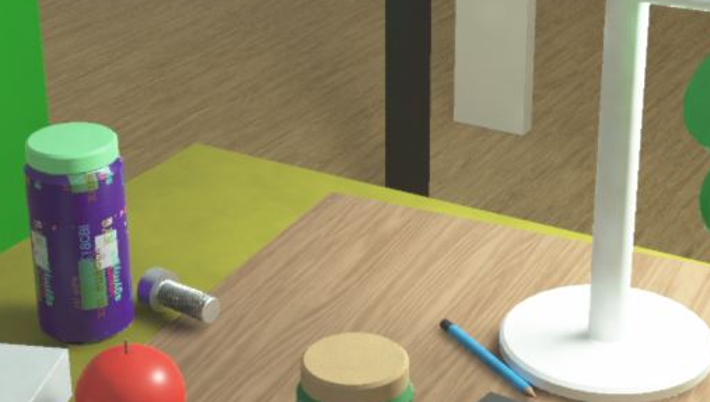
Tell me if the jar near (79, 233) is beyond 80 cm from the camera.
Yes

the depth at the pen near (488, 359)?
110.1 cm

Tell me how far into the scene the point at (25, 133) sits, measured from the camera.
243.5 cm

